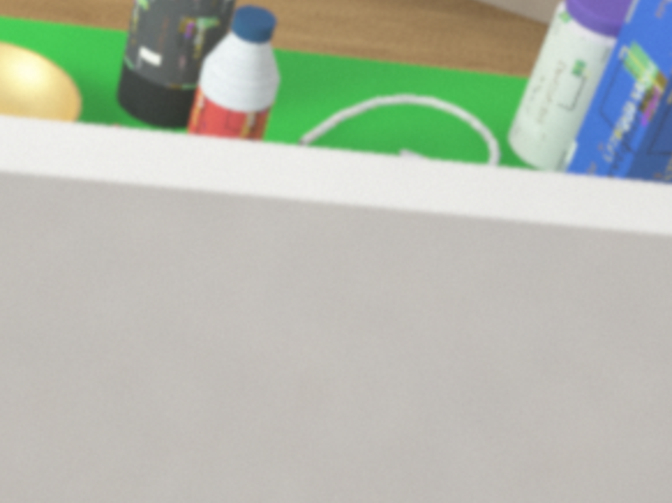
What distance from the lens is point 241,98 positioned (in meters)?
1.11

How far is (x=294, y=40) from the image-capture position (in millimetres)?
2801

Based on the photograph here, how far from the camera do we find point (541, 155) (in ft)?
4.29

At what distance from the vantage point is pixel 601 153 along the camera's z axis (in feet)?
4.09

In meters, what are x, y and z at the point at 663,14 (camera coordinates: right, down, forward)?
(0.237, -0.172, 1.166)

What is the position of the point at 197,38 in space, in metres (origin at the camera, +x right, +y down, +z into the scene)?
(-0.104, -0.160, 1.188)

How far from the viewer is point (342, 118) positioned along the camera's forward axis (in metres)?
1.30

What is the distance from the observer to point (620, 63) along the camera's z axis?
3.994 feet

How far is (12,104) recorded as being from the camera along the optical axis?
3.956 feet

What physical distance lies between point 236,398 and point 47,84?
85.2 cm

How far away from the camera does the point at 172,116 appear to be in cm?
123.0
